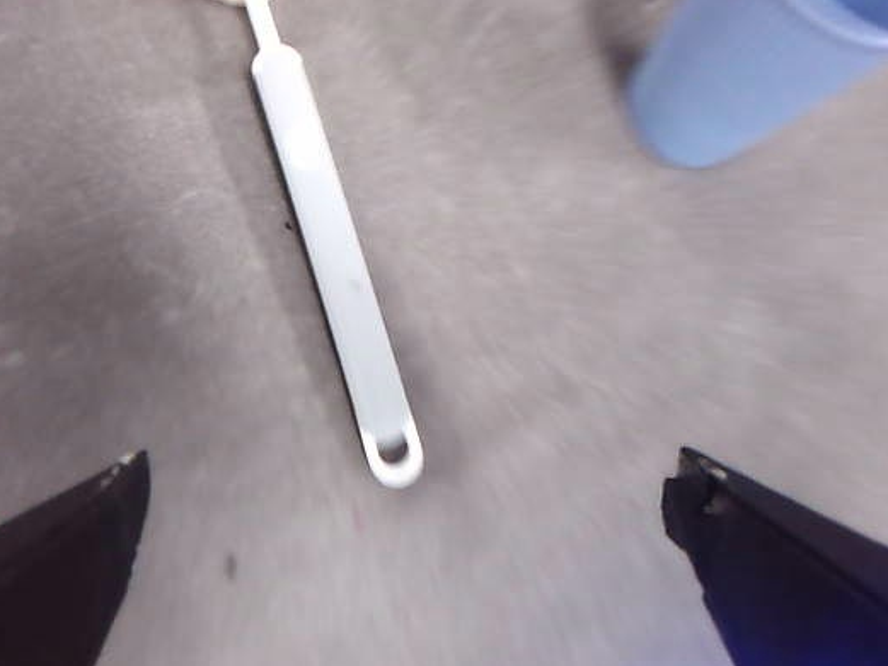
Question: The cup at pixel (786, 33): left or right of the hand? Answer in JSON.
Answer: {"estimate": "right"}

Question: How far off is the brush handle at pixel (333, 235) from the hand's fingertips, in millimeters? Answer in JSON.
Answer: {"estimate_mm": 159}

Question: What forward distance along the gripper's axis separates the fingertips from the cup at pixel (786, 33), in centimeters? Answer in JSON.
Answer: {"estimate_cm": 17.3}

